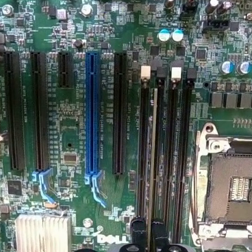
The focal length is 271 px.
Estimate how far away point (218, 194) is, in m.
0.211
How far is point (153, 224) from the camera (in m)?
0.145
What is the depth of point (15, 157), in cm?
20.7
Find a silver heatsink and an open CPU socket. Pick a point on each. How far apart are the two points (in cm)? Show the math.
Silver heatsink: pixel (42, 238), depth ≈ 22.2 cm
Open CPU socket: pixel (244, 183), depth ≈ 20.9 cm
Difference in the image plane ≈ 16.7 cm
Depth difference = 22.2 − 20.9 = 1.3 cm
Total distance = √(difference in the image plane² + depth difference²) = √(16.7² + 1.3²) = 16.8 cm
